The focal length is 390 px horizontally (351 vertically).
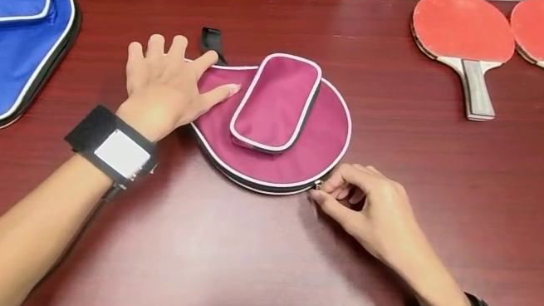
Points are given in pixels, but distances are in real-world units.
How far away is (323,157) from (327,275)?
146 mm

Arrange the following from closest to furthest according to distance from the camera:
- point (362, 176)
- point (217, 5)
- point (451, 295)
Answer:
point (451, 295), point (362, 176), point (217, 5)

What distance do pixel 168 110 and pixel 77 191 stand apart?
119 millimetres

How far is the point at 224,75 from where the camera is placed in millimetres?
491

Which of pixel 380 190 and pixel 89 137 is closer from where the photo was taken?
pixel 89 137

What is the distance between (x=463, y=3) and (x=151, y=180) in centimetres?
55.3

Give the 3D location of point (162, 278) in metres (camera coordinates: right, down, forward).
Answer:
(-0.123, 0.157, 0.435)

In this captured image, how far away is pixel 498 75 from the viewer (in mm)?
588

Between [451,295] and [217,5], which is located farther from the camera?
[217,5]

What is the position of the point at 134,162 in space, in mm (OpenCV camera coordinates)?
(-126, 10, 344)

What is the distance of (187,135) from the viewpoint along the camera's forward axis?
1.531 feet

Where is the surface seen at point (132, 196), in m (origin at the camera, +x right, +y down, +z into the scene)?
(-0.168, 0.059, 0.455)

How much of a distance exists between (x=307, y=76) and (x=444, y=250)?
0.271m

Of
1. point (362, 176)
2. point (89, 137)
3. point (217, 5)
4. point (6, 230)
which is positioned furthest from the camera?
point (217, 5)

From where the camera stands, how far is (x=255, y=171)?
0.456m

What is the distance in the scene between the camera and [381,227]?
0.397 m

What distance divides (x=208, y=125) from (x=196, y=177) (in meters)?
0.072

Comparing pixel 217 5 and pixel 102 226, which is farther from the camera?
pixel 217 5

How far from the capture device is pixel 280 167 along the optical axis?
457mm

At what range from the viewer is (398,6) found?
0.631 m

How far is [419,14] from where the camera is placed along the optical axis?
0.608 metres

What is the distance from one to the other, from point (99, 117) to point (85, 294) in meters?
0.221

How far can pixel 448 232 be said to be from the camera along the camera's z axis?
0.490m
